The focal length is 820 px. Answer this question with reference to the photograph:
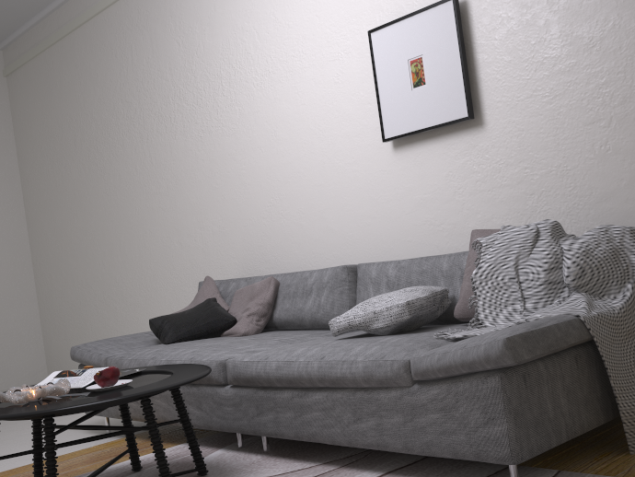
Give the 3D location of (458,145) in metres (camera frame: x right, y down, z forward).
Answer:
(0.68, -0.45, 3.91)

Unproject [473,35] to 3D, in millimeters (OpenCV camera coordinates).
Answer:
(725, -942, 3789)

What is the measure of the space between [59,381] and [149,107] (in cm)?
331

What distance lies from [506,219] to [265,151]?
1.82 m

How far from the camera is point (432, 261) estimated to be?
371 centimetres

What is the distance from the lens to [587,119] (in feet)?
11.1

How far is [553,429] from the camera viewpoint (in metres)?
2.55

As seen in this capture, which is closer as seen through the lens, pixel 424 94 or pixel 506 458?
pixel 506 458

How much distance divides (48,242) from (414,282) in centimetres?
481

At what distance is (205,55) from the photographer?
5419 mm

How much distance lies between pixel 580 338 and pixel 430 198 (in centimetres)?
156

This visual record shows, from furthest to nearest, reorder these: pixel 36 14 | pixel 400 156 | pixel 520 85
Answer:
pixel 36 14, pixel 400 156, pixel 520 85

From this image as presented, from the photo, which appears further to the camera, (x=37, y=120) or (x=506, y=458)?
(x=37, y=120)

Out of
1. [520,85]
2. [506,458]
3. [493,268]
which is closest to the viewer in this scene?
[506,458]

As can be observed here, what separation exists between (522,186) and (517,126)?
0.88 feet

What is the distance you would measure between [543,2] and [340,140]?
1.41 metres

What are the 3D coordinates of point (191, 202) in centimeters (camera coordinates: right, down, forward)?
(-87, -25, 570)

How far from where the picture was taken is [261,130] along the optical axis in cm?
504

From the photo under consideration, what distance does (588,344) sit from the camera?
275 centimetres

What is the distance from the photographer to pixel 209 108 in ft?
17.9

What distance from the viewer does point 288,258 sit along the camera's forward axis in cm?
496

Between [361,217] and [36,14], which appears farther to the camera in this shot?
[36,14]

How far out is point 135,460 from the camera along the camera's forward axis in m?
3.45
